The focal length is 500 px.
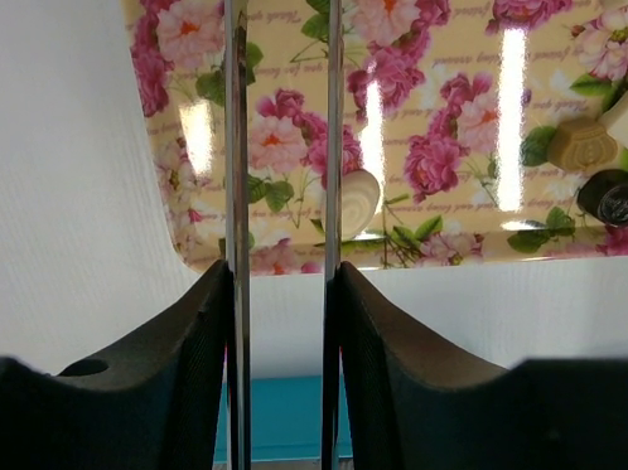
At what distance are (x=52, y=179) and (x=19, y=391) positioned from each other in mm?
262

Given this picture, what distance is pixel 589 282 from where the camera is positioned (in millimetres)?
285

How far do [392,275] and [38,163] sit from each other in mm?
204

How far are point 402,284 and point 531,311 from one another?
0.08m

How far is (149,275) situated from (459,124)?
190 millimetres

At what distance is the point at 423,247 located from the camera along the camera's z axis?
0.27m

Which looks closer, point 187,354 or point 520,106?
point 187,354

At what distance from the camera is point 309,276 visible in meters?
0.29

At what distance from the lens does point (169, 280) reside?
290 millimetres

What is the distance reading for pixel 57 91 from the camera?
24.1 centimetres

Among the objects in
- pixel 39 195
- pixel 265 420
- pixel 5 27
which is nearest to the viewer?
pixel 5 27

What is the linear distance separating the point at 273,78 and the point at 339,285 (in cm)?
14.1

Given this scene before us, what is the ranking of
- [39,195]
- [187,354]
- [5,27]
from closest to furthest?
1. [187,354]
2. [5,27]
3. [39,195]

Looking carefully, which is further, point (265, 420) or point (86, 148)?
point (265, 420)

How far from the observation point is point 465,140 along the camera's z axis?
0.24 meters

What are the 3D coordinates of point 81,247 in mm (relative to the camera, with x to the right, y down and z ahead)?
(-135, 7, 281)

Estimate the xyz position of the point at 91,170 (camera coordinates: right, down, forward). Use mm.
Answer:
(-120, -35, 260)

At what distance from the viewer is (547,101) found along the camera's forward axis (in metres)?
0.23

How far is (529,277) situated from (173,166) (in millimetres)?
204

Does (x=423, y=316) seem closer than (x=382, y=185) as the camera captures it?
No

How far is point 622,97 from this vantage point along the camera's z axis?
0.749 ft

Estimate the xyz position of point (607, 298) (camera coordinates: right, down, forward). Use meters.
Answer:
(0.167, 0.036, 0.289)

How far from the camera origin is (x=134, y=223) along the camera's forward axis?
0.27 m
